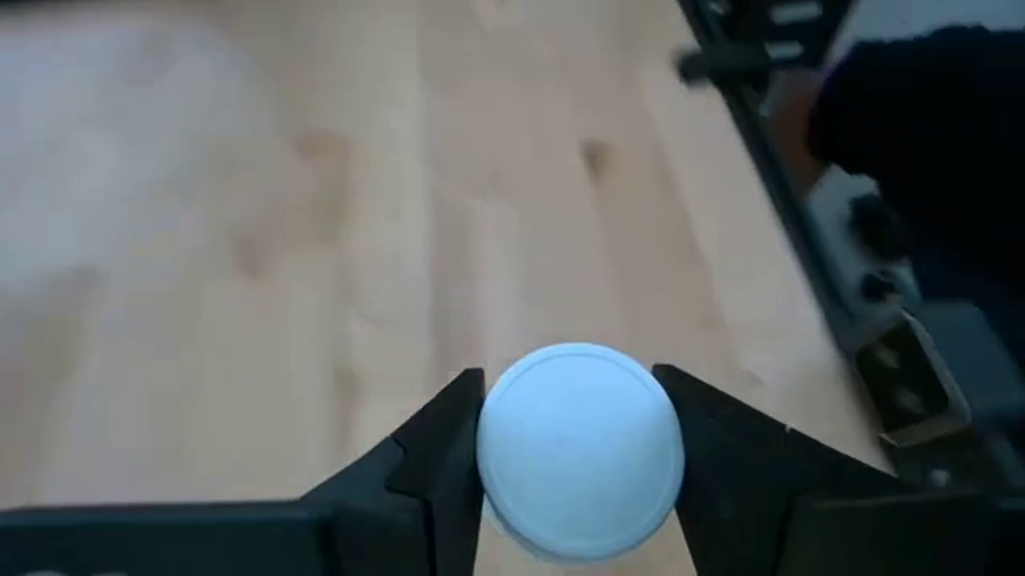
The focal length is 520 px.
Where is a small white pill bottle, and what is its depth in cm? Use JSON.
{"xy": [577, 448], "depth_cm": 8.5}
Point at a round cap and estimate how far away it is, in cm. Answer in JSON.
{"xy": [500, 466], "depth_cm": 8.4}
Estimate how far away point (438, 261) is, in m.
0.277
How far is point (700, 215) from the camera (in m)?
0.276
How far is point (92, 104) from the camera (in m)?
0.368
